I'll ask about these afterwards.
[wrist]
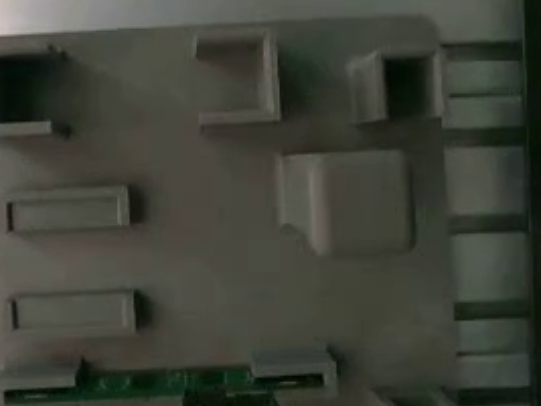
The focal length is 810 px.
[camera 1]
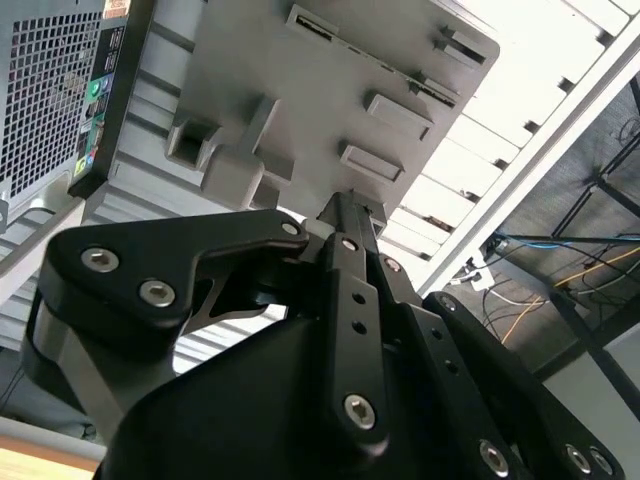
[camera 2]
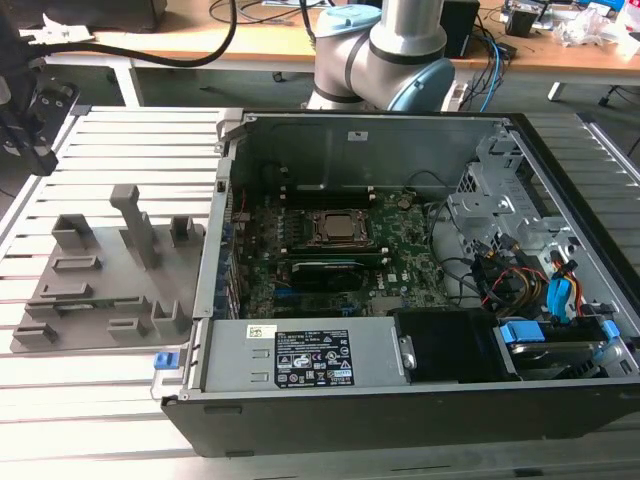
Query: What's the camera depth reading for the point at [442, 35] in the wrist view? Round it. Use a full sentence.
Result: Along the camera's viewing axis, the point at [442, 35] in the wrist view is 38 centimetres out.
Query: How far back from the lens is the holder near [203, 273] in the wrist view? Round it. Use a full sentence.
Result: As far as I can tell, the holder near [203, 273] in the wrist view is 36 centimetres from the camera.
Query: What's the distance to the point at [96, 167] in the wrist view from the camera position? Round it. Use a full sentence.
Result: The scene depth at the point at [96, 167] in the wrist view is 35 centimetres.
